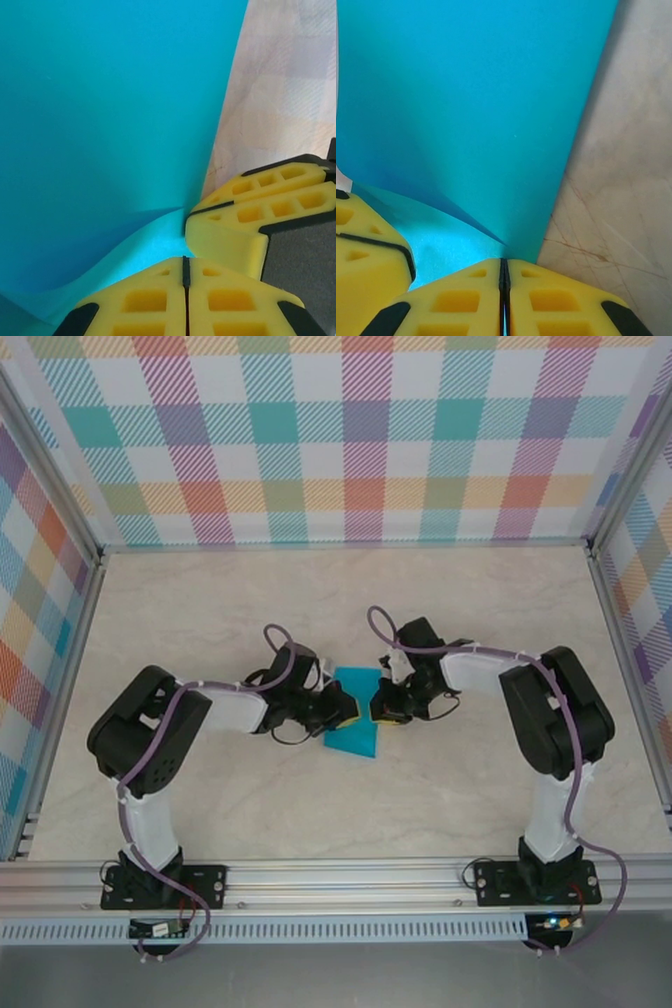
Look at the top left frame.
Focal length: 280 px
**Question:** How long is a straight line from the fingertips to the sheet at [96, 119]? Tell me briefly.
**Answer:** The straight-line distance between the gripper tips and the sheet at [96, 119] is 0.057 m.

